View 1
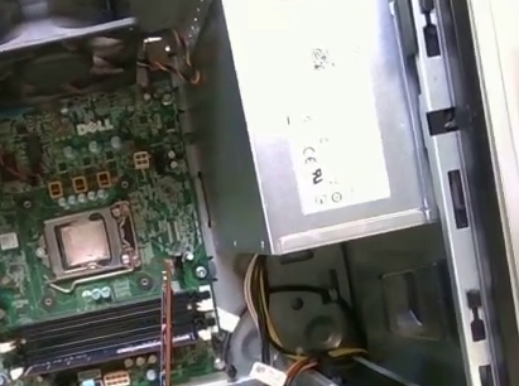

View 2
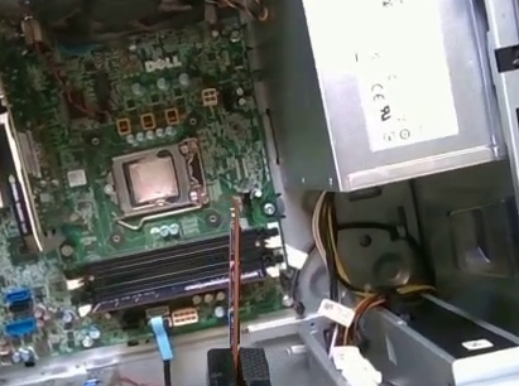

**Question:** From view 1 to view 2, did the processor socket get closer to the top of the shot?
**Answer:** yes

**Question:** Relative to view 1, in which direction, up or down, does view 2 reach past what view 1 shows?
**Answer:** down

